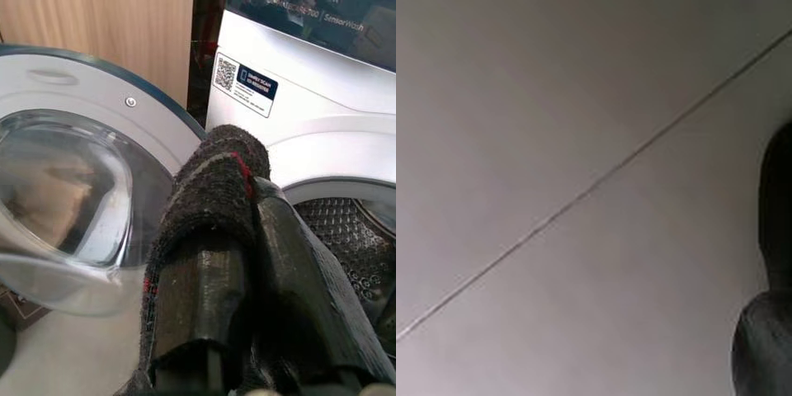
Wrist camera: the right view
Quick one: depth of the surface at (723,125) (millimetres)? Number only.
631
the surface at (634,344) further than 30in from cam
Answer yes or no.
No
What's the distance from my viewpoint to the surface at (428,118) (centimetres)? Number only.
63.5
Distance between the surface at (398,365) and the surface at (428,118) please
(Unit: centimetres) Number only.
21.5
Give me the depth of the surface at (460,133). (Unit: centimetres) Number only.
63.6
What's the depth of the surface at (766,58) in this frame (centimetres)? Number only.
62.3
